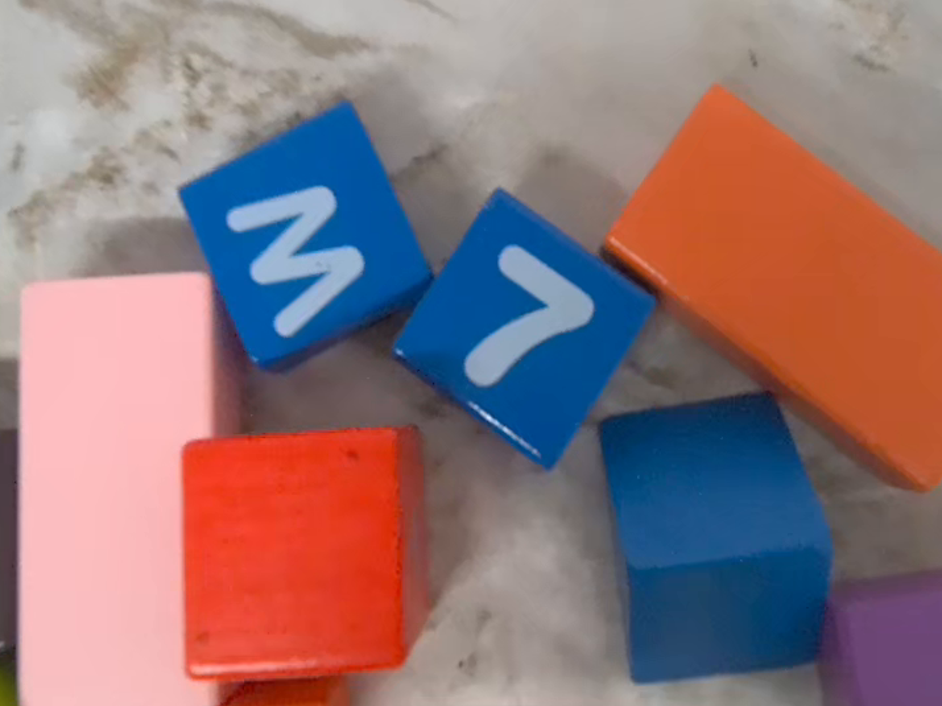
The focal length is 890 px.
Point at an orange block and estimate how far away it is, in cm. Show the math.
Position in the image: (764, 247)
Edge pixels: (756, 375), (883, 208)
Apparent size = sqrt((883 - 756)**2 + (375 - 208)**2) = 210 px
True size ~ 3.1 cm
Depth = focal length * true size / apparent size = 890 * 3.1 / 210 = 13.1 cm
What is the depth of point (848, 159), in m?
0.150
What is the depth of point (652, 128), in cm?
15.1
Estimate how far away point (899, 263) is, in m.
0.133
